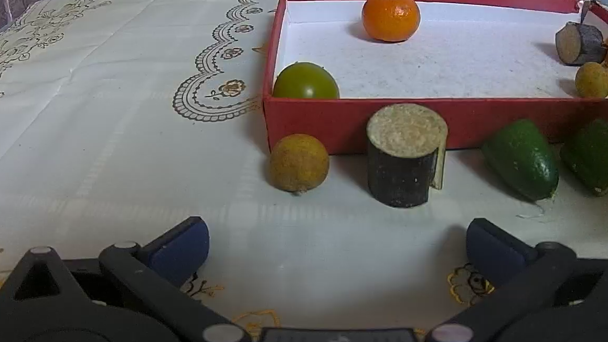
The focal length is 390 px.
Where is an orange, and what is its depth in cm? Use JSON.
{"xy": [390, 17], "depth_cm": 28.8}
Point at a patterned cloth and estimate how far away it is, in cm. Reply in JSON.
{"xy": [87, 110], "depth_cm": 23.5}
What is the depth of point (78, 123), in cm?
22.3
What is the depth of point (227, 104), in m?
0.240
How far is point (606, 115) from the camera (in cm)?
19.0
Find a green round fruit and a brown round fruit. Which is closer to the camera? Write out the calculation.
Green round fruit: pixel (306, 81), depth ≈ 19.5 cm
Brown round fruit: pixel (298, 162), depth ≈ 16.7 cm
Comparison: 16.7 < 19.5
Closer to the camera: brown round fruit
